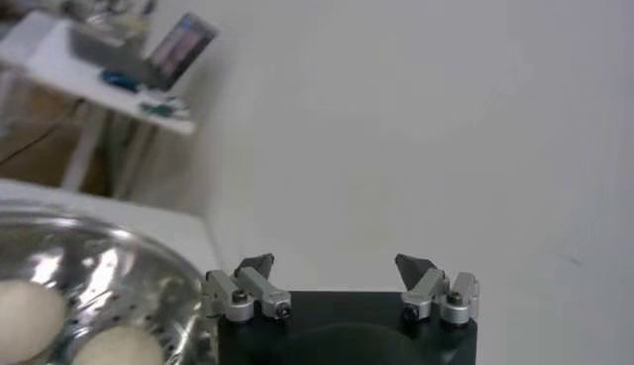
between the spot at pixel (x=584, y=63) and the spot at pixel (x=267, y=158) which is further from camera the spot at pixel (x=267, y=158)
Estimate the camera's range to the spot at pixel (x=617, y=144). 0.321 m
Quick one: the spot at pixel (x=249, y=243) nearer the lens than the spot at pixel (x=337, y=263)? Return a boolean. false
